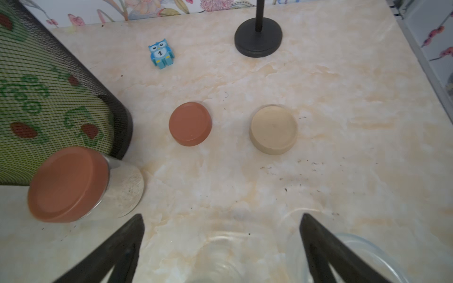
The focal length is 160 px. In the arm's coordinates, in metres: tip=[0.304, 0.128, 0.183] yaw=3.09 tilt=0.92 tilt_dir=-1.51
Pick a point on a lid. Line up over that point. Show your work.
Lid: pixel (69, 181)
Where the gripper would land: (236, 220)
Gap right in the image ≈ -0.186 m
Gap up in the image ≈ 0.037 m
Image right, in the arm's axes = (cos(yaw), sin(yaw)) = (cos(3.09), sin(3.09)) = (-0.999, 0.052)
Image up, in the arm's axes = (-sin(yaw), cos(yaw)) = (-0.052, -0.999)
Move = gap right × image right + gap up × image up = -0.186 × (-0.999, 0.052) + 0.037 × (-0.052, -0.999) = (0.184, -0.047) m
New position = tip + move = (0.304, 0.128) + (0.184, -0.047) = (0.488, 0.081) m
Distance to move = √(0.184² + (-0.047)²) = 0.190 m
Lined up to begin with (within 0.02 m)? 0.190 ≥ 0.02, so no
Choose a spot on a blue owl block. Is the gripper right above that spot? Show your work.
Blue owl block: pixel (162, 56)
Where the gripper would land: (236, 220)
Gap right in the image ≈ -0.165 m
Gap up in the image ≈ 0.326 m
Image right, in the arm's axes = (cos(yaw), sin(yaw)) = (cos(3.09), sin(3.09)) = (-0.999, 0.052)
Image up, in the arm's axes = (-sin(yaw), cos(yaw)) = (-0.052, -0.999)
Move = gap right × image right + gap up × image up = -0.165 × (-0.999, 0.052) + 0.326 × (-0.052, -0.999) = (0.148, -0.334) m
New position = tip + move = (0.304, 0.128) + (0.148, -0.334) = (0.452, -0.206) m
Distance to move = √(0.148² + (-0.334)²) = 0.365 m
Lined up (within 0.02 m)? 0.365 ≥ 0.02, so no
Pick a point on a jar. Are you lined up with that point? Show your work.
Jar: pixel (85, 185)
Where the gripper would land: (236, 220)
Gap right in the image ≈ -0.165 m
Gap up in the image ≈ 0.033 m
Image right, in the arm's axes = (cos(yaw), sin(yaw)) = (cos(3.09), sin(3.09)) = (-0.999, 0.052)
Image up, in the arm's axes = (-sin(yaw), cos(yaw)) = (-0.052, -0.999)
Move = gap right × image right + gap up × image up = -0.165 × (-0.999, 0.052) + 0.033 × (-0.052, -0.999) = (0.163, -0.042) m
New position = tip + move = (0.304, 0.128) + (0.163, -0.042) = (0.467, 0.086) m
Distance to move = √(0.163² + (-0.042)²) = 0.168 m
Lined up (within 0.02 m)? 0.168 ≥ 0.02, so no
